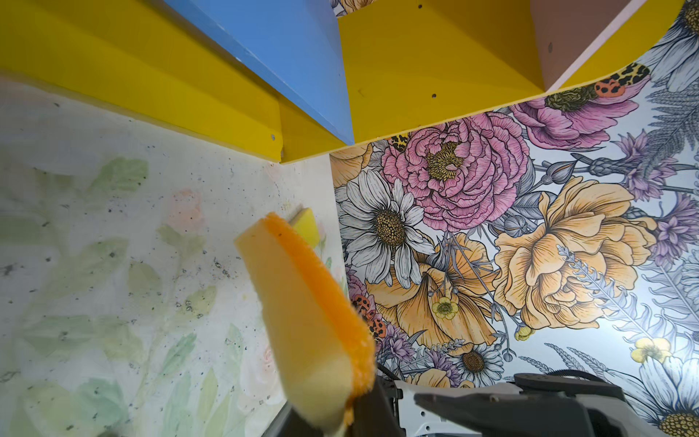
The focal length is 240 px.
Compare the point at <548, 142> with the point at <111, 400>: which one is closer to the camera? The point at <111, 400>, I think.
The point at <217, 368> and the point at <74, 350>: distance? 13.3 cm
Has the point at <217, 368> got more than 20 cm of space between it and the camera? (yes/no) yes
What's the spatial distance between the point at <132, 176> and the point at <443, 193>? About 65.2 cm.
